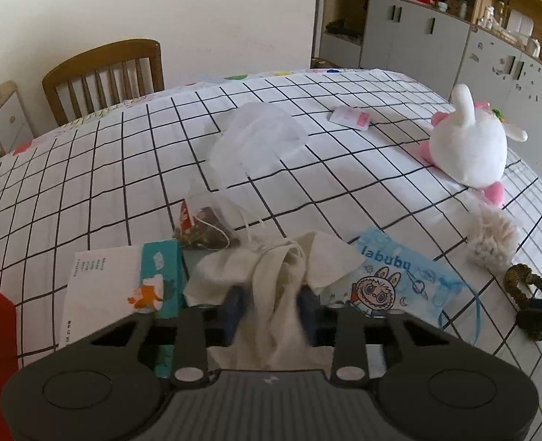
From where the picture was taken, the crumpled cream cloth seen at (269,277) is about 142 mm away.
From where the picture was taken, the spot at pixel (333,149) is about 283 mm away.
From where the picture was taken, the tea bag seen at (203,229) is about 180 mm away.
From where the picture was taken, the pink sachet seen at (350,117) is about 323 mm away.
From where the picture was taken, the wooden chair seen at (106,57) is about 666 mm away.
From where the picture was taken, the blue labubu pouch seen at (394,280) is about 172 mm away.
